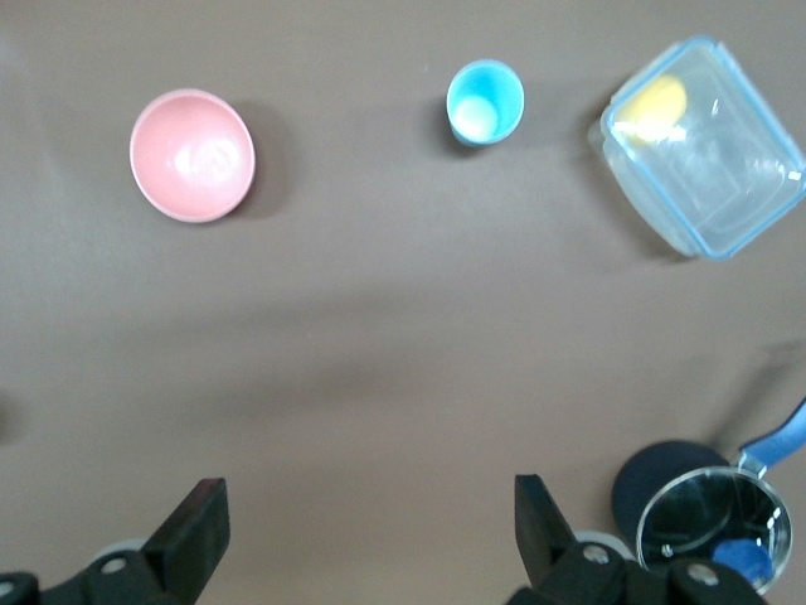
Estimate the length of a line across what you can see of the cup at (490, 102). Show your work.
Real size ~ 8.0 cm
Edges: (446, 102), (523, 102)
Size in the image = 523 - 446 = 77 px
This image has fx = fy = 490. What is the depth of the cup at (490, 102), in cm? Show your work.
Distance from the camera = focal length * real size / size in the image = 490 * 8.0 / 77 = 50.9 cm
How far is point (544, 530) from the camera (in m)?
0.116
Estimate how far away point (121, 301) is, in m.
0.590
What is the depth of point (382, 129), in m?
0.559
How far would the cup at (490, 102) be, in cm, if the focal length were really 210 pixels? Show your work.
Distance from the camera = focal length * real size / size in the image = 210 * 8.0 / 77 = 21.8 cm
